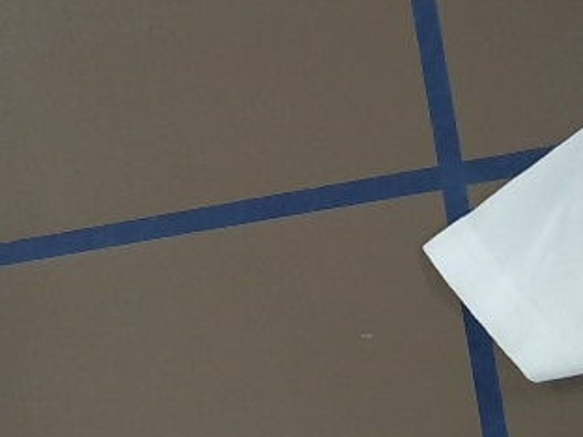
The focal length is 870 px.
> What's the camera's distance to the point at (236,363), in millimetres?
363
> How far from the camera would you say the point at (71,393) is, in millimetres?
374
> If you stretched a string from the point at (540,152) straight to the point at (71,393), how long would it be, in millimetres?
221
> Is the point at (473,96) out past 190 millimeters from the camera? Yes or no?
Yes
> Q: distance between the point at (369,226) and the point at (473,96), in millimetres?
68
> What distance separates the point at (540,152) from the camera, in millimetres?
347
